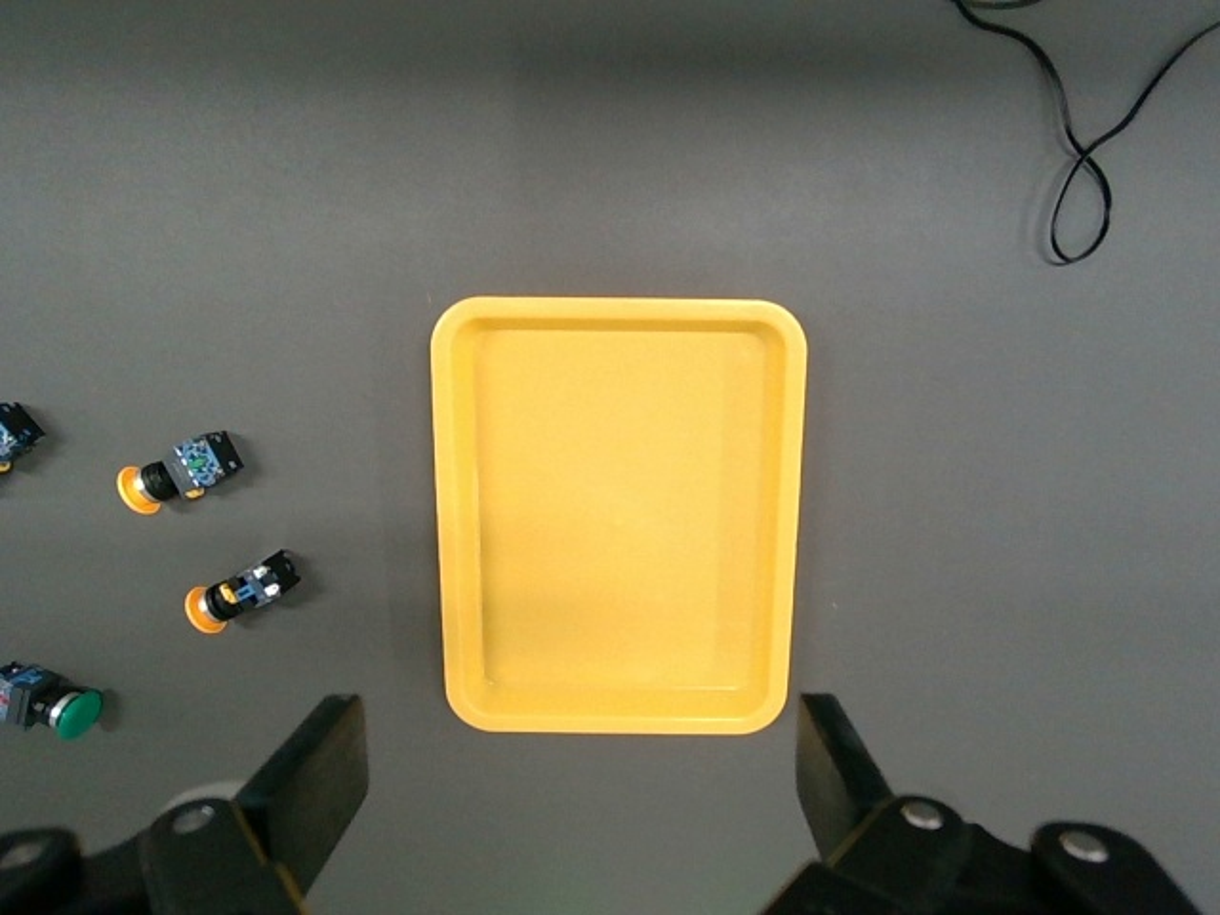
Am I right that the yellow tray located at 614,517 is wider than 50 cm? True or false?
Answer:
false
